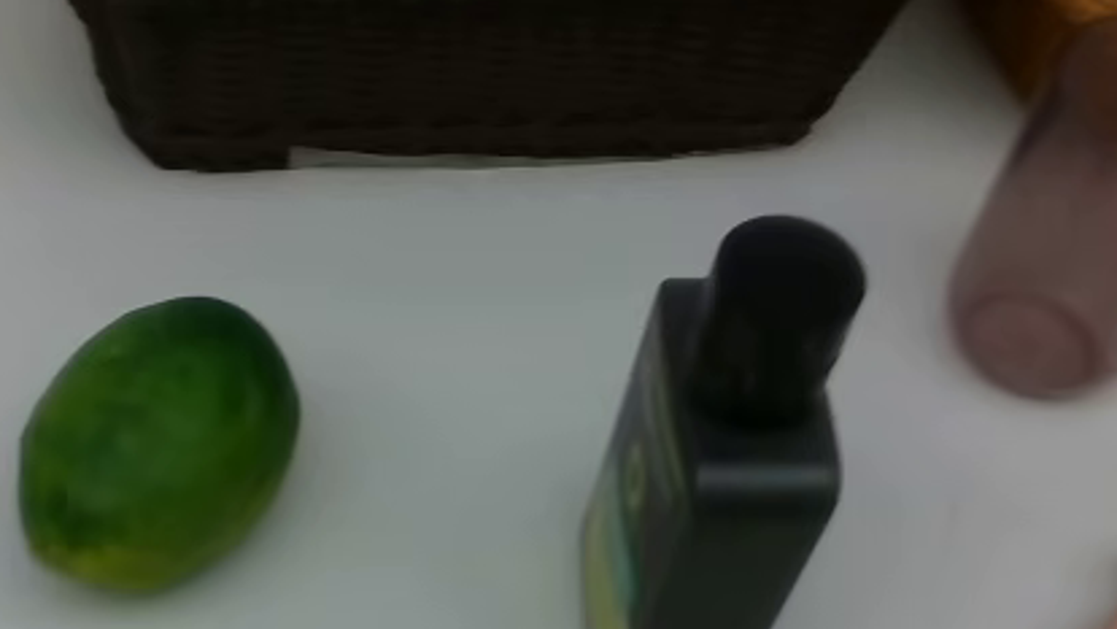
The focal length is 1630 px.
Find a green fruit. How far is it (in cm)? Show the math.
Location: (157, 441)
Opposite edges: (44, 561), (269, 336)
Apparent span = √((269 - 44)² + (561 - 336)²) = 318 px
Actual span ≈ 8.1 cm
Distance from the camera = focal length · actual span / apparent span = 1630 · 8.1 / 318 = 41.5 cm
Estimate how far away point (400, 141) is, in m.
0.524
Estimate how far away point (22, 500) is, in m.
0.395
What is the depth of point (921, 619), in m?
0.465
